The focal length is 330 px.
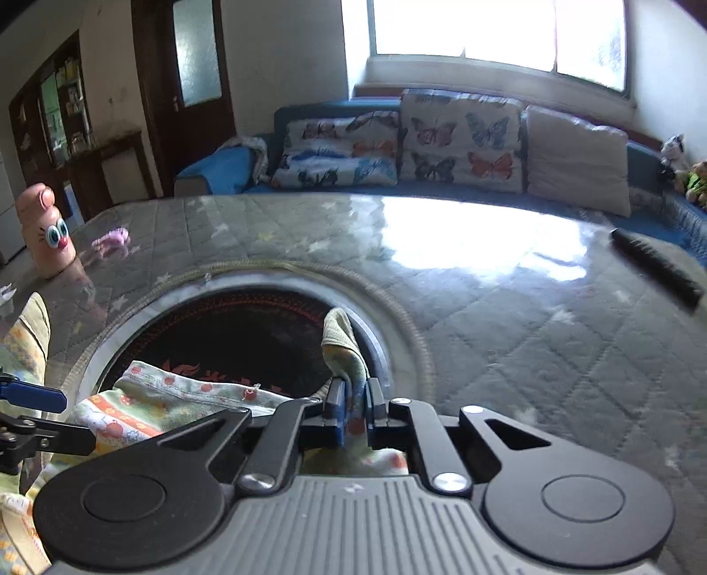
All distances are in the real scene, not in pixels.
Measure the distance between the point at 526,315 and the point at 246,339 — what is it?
0.230 m

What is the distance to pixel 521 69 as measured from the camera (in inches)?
65.07

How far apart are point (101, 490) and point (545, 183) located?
1740 millimetres

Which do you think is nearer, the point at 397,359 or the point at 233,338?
the point at 397,359

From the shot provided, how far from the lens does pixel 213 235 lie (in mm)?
397

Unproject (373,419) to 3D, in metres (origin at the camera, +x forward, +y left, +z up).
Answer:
(0.094, -0.006, -0.034)

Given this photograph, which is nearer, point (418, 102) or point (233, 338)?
point (233, 338)

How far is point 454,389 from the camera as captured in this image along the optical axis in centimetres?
19.9

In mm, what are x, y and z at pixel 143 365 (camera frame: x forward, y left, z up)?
(217, 165, -47)

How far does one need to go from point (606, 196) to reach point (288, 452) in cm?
178.9

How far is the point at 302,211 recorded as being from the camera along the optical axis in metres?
0.432

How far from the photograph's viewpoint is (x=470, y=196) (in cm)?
132.9

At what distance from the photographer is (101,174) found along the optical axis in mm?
2224

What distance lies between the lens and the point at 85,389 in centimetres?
20.6

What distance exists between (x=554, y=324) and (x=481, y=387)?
9.9cm

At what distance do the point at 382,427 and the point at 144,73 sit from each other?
2920 millimetres

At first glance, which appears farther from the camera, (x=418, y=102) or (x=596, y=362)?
(x=418, y=102)

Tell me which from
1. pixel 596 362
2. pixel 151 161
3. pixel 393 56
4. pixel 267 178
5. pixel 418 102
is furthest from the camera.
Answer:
pixel 151 161

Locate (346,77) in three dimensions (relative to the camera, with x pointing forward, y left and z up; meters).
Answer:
(1.539, 0.041, 1.294)

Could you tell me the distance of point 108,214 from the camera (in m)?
0.558

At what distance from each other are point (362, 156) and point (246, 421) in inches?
63.95

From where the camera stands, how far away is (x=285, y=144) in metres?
1.616

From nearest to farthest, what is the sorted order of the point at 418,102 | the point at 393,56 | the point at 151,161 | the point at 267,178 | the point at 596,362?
the point at 596,362 < the point at 418,102 < the point at 267,178 < the point at 393,56 < the point at 151,161
